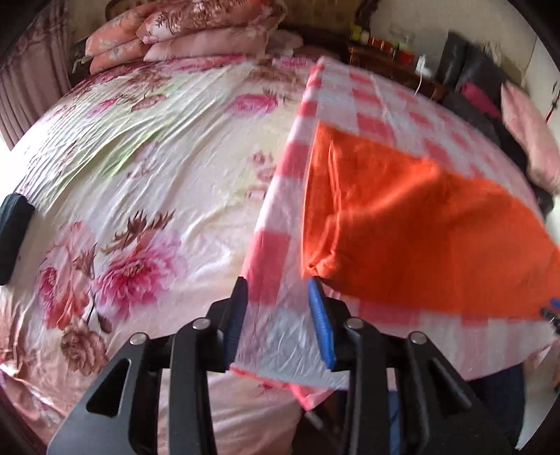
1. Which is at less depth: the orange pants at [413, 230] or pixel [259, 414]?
the orange pants at [413, 230]
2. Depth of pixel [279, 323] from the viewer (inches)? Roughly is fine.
about 5 in
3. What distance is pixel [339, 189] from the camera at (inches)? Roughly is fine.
about 7 in
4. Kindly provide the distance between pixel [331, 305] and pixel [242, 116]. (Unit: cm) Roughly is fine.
about 47 cm
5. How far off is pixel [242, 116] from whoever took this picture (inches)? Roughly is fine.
about 18 in
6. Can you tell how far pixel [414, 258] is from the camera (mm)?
about 153 mm
